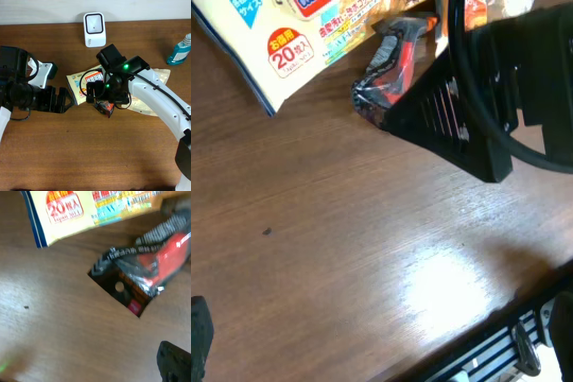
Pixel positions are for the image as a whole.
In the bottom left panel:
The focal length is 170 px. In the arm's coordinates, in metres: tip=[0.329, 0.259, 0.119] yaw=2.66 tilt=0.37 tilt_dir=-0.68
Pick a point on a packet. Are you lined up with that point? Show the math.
Packet: at (155, 262)
Going straight down, the gripper lands at: (108, 288)
Gap right in the image ≈ 0.041 m
Gap up in the image ≈ 0.032 m
Image right, in the arm's axes = (cos(yaw), sin(yaw)) = (cos(2.66), sin(2.66)) = (-0.886, 0.463)
Image up, in the arm's axes = (-sin(yaw), cos(yaw)) = (-0.463, -0.886)
Move = gap right · image right + gap up · image up = 0.041 · (-0.886, 0.463) + 0.032 · (-0.463, -0.886) = (-0.051, -0.009) m
New position = tip + move = (0.329, 0.259) + (-0.051, -0.009) = (0.278, 0.250) m
Length of the move = √((-0.051)² + (-0.009)²) = 0.052 m
Lined up (within 0.02 m)? 0.052 ≥ 0.02, so no
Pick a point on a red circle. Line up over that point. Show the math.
Red circle: at (65, 204)
Going straight down, the gripper lands at: (108, 288)
Gap right in the image ≈ -0.047 m
Gap up in the image ≈ 0.081 m
Image right, in the arm's axes = (cos(yaw), sin(yaw)) = (cos(2.66), sin(2.66)) = (-0.886, 0.463)
Image up, in the arm's axes = (-sin(yaw), cos(yaw)) = (-0.463, -0.886)
Move = gap right · image right + gap up · image up = -0.047 · (-0.886, 0.463) + 0.081 · (-0.463, -0.886) = (0.004, -0.094) m
New position = tip + move = (0.329, 0.259) + (0.004, -0.094) = (0.333, 0.165) m
Length of the move = √(0.004² + (-0.094)²) = 0.094 m
Lined up already (within 0.02 m)? 0.094 ≥ 0.02, so no
